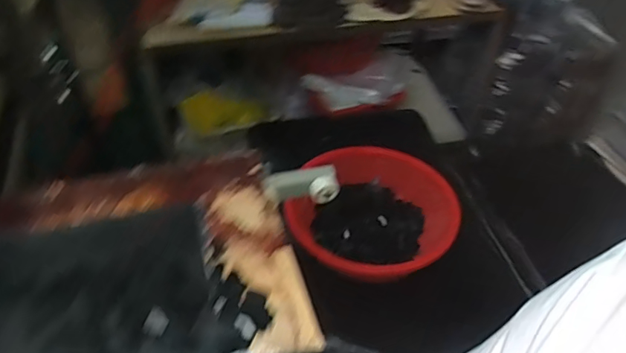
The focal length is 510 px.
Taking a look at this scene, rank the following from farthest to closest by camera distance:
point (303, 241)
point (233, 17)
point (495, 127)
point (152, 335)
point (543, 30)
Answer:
point (495, 127)
point (543, 30)
point (233, 17)
point (303, 241)
point (152, 335)

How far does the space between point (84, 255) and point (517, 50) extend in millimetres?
1529

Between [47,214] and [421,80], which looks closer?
[47,214]

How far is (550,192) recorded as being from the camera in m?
1.539

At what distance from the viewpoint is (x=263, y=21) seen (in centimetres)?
149.8

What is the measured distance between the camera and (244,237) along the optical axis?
2.332 feet

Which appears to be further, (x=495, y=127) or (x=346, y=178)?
(x=495, y=127)

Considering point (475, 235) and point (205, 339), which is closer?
point (205, 339)

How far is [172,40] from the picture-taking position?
1.505 metres

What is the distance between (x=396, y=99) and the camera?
1841 mm

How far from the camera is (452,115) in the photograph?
2.006 metres

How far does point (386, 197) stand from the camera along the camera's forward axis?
131.7cm

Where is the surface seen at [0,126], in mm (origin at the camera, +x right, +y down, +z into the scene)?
(-468, -74, 762)

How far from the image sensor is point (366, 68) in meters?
2.099

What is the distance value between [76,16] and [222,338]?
1.139m

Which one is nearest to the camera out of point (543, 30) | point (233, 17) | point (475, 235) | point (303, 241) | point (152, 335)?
point (152, 335)

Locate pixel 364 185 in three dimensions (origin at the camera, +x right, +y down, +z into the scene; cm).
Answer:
(13.4, 2.4, 132.5)

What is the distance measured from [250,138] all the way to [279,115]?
1.074 ft

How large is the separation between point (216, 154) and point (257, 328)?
136.5cm

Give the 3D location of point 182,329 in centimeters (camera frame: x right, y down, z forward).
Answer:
(-15.3, 17.9, 59.6)

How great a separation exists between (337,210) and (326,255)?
11.12 inches

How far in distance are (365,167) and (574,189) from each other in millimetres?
703

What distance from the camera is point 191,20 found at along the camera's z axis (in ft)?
4.935
